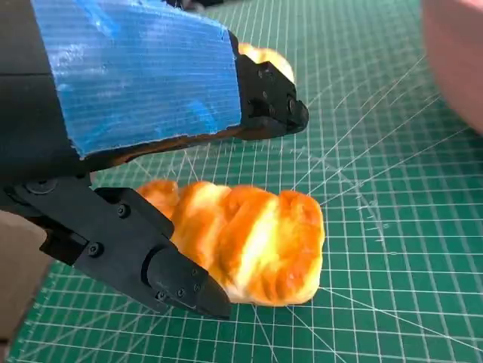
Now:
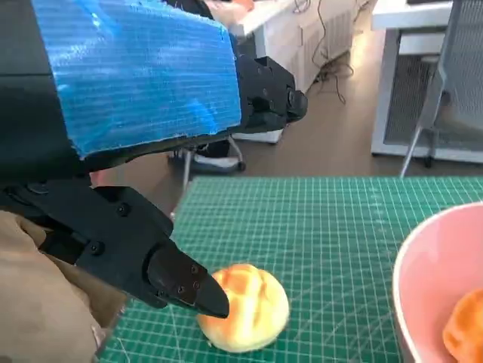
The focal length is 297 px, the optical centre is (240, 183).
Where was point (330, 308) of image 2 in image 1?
[339, 83]
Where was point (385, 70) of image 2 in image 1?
out of view
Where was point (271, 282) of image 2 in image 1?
[271, 52]
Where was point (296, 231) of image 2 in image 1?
[296, 33]
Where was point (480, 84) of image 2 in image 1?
out of view
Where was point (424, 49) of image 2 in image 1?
out of view
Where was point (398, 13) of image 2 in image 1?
out of view
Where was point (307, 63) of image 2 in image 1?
out of view
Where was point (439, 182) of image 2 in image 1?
out of view
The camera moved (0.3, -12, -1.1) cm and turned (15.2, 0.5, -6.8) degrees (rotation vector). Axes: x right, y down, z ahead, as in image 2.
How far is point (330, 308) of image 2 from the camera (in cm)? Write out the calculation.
Same point in image 1: (339, 83)
Lens distortion: small
Corrected for the turn = (339, 83) rotated by (-15.2, -0.5, 6.8) degrees = (338, 177)
Parallax in y = 177 - 308 = -131 px
Pixels from centre = 177 - 183 = -6 px
Depth = (focal length * move down - pixels from centre * move ahead) / parallax = (297 * (-12) - (-6) * (-1.1)) / (-131) = (-3564 - 6.6) / (-131) = -3570.6 / (-131) = 27.3 cm
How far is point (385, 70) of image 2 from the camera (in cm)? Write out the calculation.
Same point in image 1: out of view, so can't triangulate
Depth: about 112.7 cm
